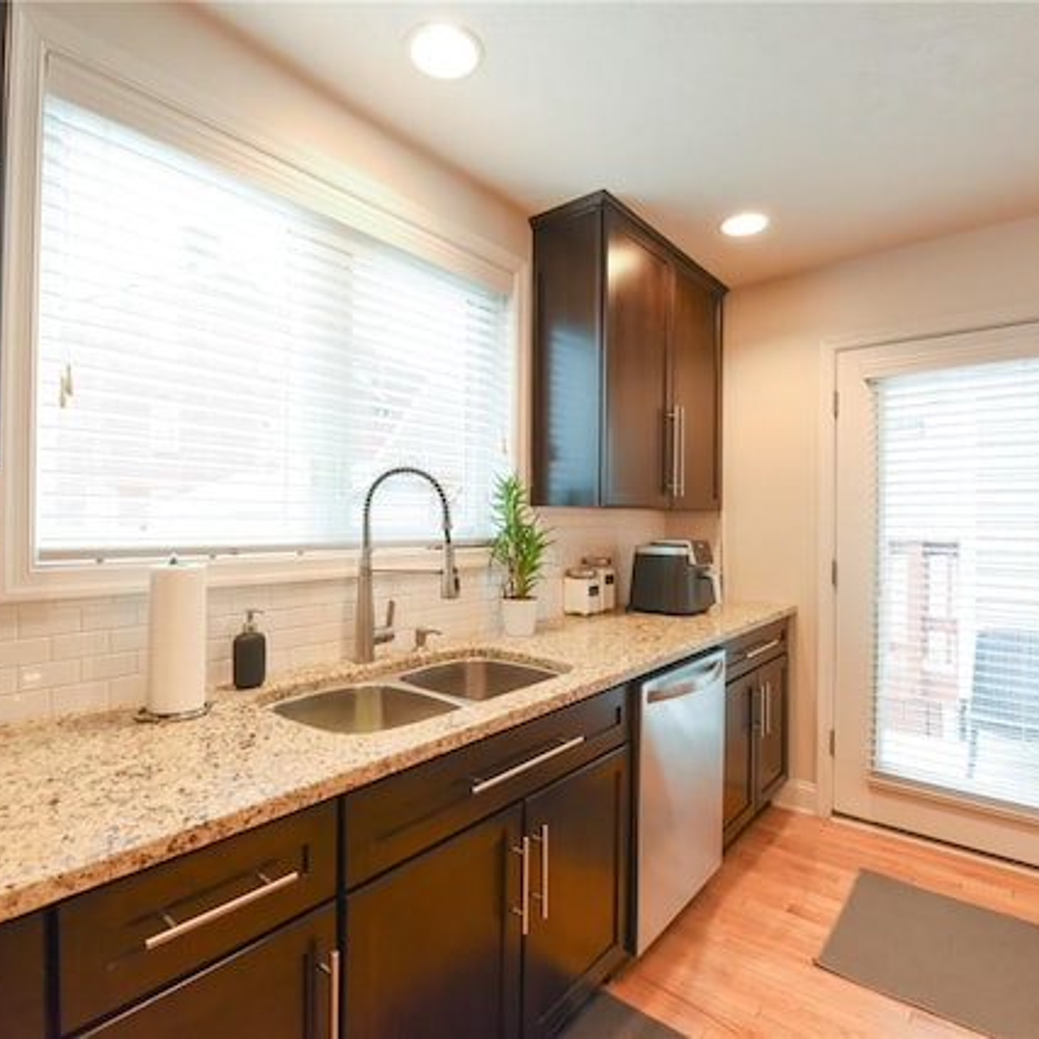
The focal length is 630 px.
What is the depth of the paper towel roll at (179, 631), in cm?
128.9
